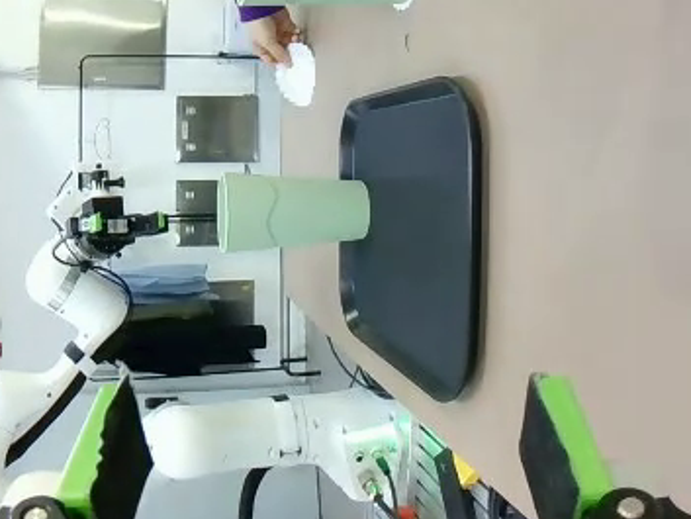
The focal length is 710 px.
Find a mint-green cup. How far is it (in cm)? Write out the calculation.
Position in the image: (265, 210)
Edge pixels: (293, 179), (293, 245)
Size in the image = 245 - 179 = 66 px
Actual size: about 7.0 cm
Distance = focal length * actual size / size in the image = 710 * 7.0 / 66 = 75.3 cm
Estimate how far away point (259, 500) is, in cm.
441.7
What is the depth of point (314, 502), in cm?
450.2
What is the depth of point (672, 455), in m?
0.314
